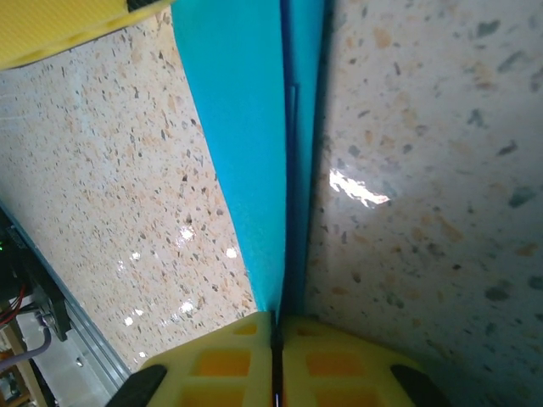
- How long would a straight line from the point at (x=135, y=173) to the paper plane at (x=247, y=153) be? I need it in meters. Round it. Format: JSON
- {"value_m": 0.07}
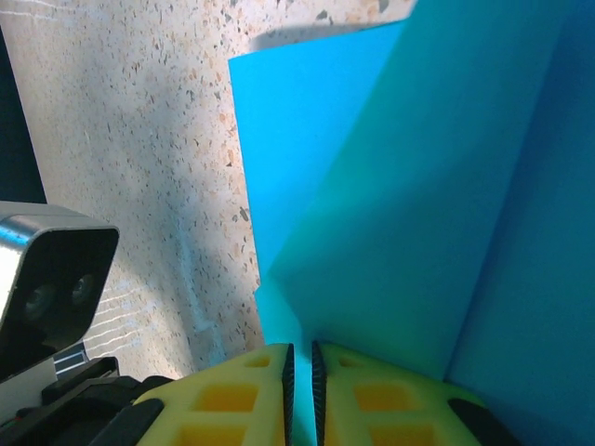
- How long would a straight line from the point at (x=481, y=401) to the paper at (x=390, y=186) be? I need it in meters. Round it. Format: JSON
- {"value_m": 0.04}
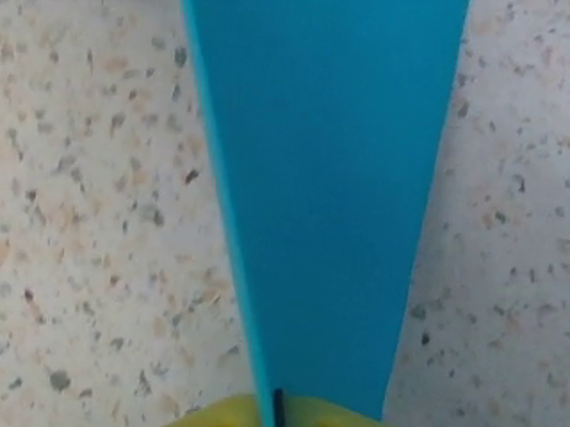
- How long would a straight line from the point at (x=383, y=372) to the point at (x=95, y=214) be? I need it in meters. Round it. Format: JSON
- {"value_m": 0.07}
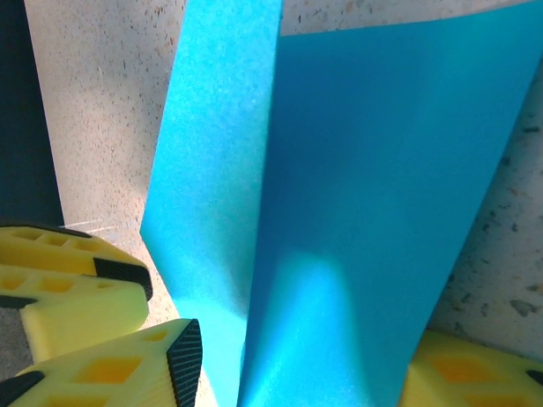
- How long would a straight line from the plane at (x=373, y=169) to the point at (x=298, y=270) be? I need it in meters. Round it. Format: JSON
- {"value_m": 0.03}
